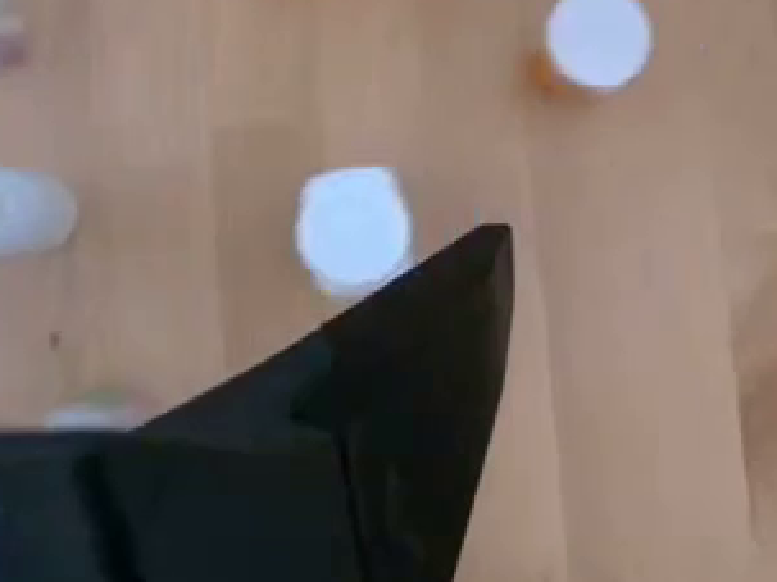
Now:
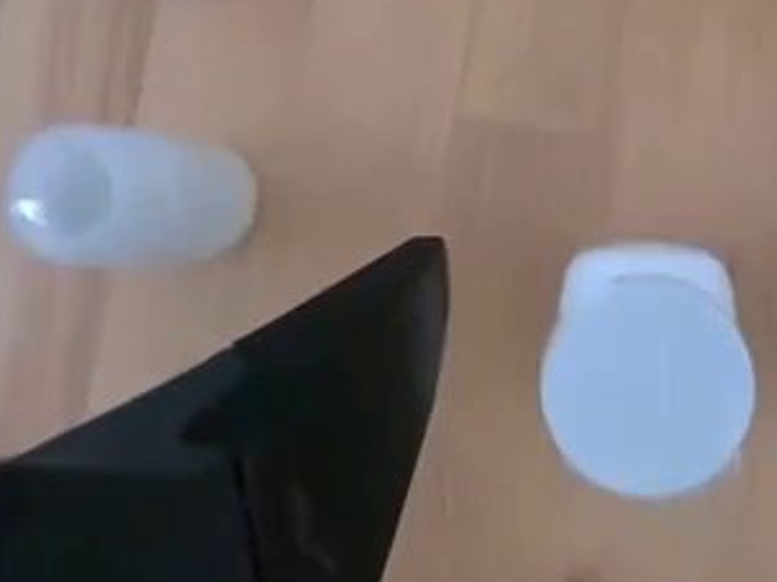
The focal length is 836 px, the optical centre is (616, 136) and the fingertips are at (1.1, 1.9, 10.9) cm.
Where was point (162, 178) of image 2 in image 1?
[27, 194]
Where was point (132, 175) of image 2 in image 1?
[13, 195]
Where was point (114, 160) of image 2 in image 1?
out of view
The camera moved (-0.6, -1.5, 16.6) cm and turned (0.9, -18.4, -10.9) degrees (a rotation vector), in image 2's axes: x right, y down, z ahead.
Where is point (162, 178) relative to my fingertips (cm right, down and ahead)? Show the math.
Match in image 1: (27, 194)
Lens distortion: small
Corrected for the turn = (27, 194) rotated by (-0.9, 18.4, 10.9) degrees = (361, 125)
Shift in x = 361 - 162 = 199 px
Pixels from centre = 361 - 616 = -255 px
Depth = (focal length × move right - pixels from centre × move ahead) / shift = (836 × (-0.6) - (-255) × 16.6) / 199 = (-501.6 - (-4233)) / 199 = 3731.4 / 199 = 18.8 cm
Right of the camera = (x - centre x) × depth / focal length = (162 - 616) × 18.8 / 836 = -10.2 cm
Down from the camera = (y - centre y) × depth / focal length = (178 - 136) × 18.8 / 836 = 0.9 cm
From the fingertips = (right, down, depth) - fingertips = (-10.2, 0.9, 18.8) - (1.1, 1.9, 10.9) = (-11.3, -1.0, 7.9) cm
Would closing now pinch that exact spot? no
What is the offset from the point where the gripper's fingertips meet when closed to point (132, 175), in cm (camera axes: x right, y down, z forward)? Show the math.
Match in image 1: (13, 195)
Lens distortion: small
Corrected for the turn = (13, 195) rotated by (-0.9, 18.4, 10.9) degrees = (351, 124)
Shift in x = 351 - 132 = 219 px
Pixels from centre = 351 - 616 = -265 px
Depth = (focal length × move right - pixels from centre × move ahead) / shift = (836 × (-0.6) - (-265) × 16.6) / 219 = (-501.6 - (-4399)) / 219 = 3897.4 / 219 = 17.8 cm
Right of the camera = (x - centre x) × depth / focal length = (132 - 616) × 17.8 / 836 = -10.3 cm
Down from the camera = (y - centre y) × depth / focal length = (175 - 136) × 17.8 / 836 = 0.8 cm
From the fingertips = (right, down, depth) - fingertips = (-10.3, 0.8, 17.8) - (1.1, 1.9, 10.9) = (-11.4, -1.1, 6.9) cm
Would closing now pinch that exact spot? no
